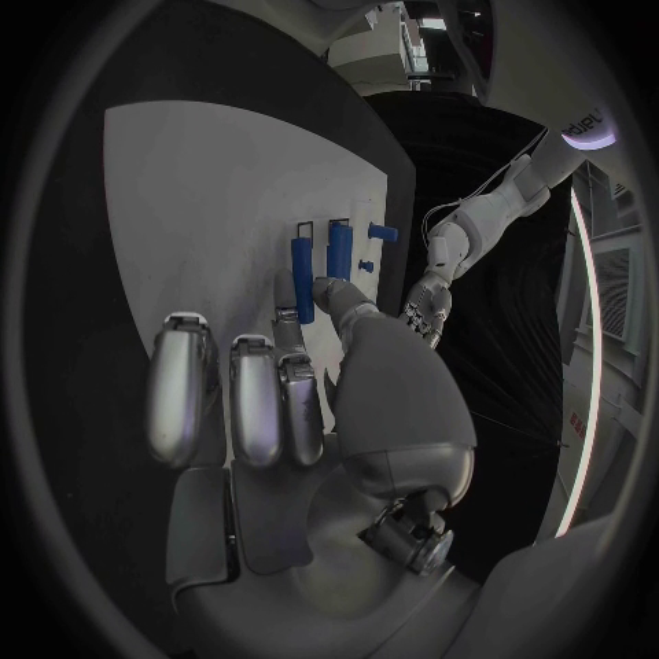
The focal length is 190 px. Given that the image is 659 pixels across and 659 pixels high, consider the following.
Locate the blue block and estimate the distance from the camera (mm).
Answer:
(339, 247), 166 mm

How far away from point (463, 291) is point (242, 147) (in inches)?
43.88

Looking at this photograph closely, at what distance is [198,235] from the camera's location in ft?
0.28

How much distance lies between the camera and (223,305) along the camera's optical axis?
0.358 ft

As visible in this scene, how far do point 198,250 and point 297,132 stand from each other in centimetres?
11.2

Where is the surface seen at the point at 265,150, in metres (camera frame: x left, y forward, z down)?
(0.041, 0.103, -0.100)

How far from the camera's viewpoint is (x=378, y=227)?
0.847 feet

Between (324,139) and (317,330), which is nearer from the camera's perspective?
(324,139)

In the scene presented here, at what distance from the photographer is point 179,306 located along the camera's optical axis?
0.272 feet

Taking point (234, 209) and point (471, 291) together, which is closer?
point (234, 209)

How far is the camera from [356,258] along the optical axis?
25.2 centimetres

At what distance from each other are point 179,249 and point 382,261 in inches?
14.82

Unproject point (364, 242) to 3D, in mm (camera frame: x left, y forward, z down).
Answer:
(-60, 264, -104)

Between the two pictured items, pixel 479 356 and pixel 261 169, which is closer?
pixel 261 169

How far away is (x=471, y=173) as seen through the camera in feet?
2.79

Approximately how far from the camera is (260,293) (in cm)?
13.4

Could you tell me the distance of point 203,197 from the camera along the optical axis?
80 millimetres
